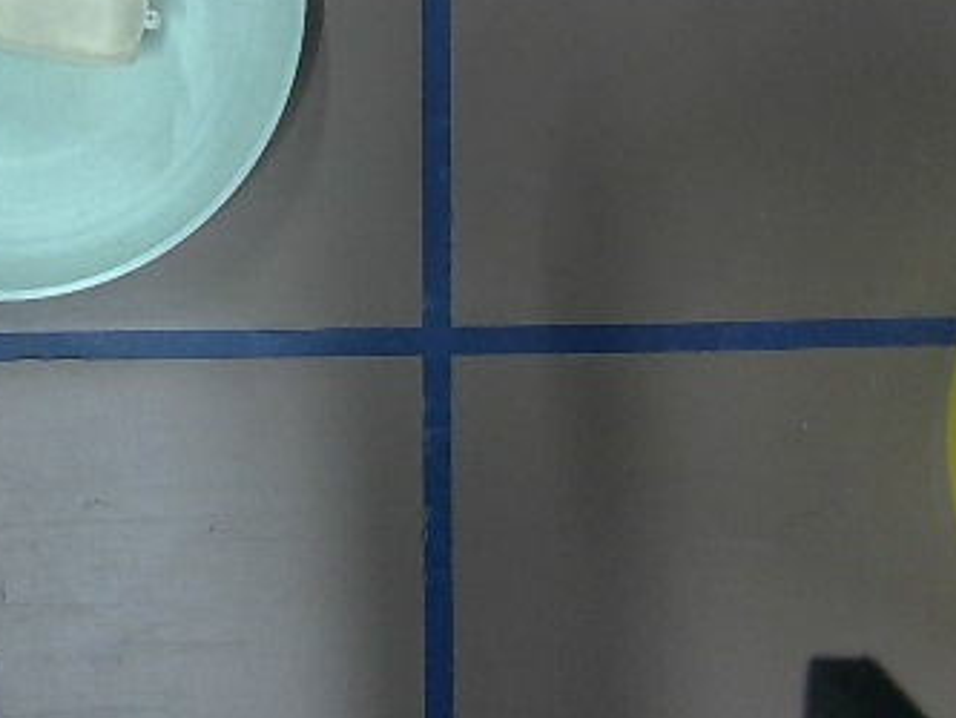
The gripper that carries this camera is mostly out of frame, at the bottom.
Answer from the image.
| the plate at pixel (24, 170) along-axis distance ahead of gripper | 11.8 in |
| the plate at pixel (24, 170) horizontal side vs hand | left |
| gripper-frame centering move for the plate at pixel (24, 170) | left 4.1 in, up 1.6 in |
